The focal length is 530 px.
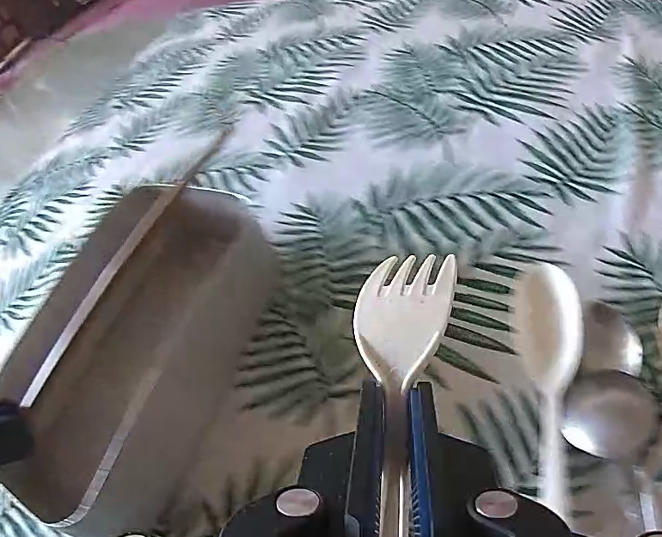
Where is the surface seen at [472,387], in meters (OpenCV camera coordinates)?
(0.067, 0.058, 0.245)

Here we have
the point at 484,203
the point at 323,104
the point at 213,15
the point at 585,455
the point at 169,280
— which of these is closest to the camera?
the point at 585,455

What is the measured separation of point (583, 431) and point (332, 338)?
0.14 metres

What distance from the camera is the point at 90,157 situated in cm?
51.3

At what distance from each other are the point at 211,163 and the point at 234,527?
1.261ft

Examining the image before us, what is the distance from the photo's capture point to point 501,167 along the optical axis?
1.089 ft

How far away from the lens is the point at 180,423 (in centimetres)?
25.3

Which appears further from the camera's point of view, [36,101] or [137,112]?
[36,101]

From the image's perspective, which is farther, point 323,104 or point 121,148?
point 121,148

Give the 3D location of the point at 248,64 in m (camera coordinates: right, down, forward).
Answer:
(-0.093, -0.218, 0.536)

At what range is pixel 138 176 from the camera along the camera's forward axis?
454 millimetres

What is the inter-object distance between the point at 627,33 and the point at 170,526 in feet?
1.71

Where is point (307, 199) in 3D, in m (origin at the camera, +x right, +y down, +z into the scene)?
(-0.017, -0.047, 0.364)

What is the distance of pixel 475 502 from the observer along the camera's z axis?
0.256 feet

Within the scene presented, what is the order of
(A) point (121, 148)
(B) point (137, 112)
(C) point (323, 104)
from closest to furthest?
(C) point (323, 104) → (A) point (121, 148) → (B) point (137, 112)

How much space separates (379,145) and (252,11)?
388 millimetres

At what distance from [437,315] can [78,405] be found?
10.67 inches

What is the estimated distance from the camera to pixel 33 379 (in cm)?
29.1

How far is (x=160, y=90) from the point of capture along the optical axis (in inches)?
22.14

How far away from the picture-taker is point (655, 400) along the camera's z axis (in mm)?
208

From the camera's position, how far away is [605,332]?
0.23 meters

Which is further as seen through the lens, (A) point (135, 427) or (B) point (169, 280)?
(B) point (169, 280)

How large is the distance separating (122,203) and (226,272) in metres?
0.12
